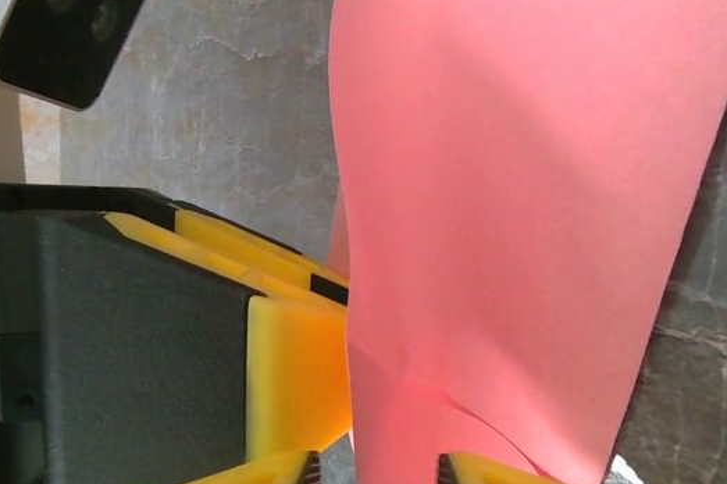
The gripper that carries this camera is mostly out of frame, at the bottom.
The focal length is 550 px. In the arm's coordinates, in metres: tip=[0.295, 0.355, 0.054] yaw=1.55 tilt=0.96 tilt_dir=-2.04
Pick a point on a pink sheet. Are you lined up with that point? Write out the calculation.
Pink sheet: at (531, 93)
Going straight down, the gripper lands at: (511, 428)
Error right in the image: about 0.004 m
Error up in the image: about 0.068 m
Image right, in the arm's axes = (cos(yaw), sin(yaw)) = (cos(1.55), sin(1.55)) = (0.021, 1.000)
Image up, in the arm's axes = (-sin(yaw), cos(yaw)) = (-1.000, 0.021)
Move = error right * image right + error up * image up = 0.004 * (0.021, 1.000) + 0.068 * (-1.000, 0.021) = (-0.068, 0.005) m
Goal = tip + move = (0.295, 0.355) + (-0.068, 0.005) = (0.227, 0.360) m
Length of the move = sqrt((-0.068)^2 + 0.005^2) = 0.068 m
Lined up (within 0.02 m)? 0.068 >= 0.02, so no
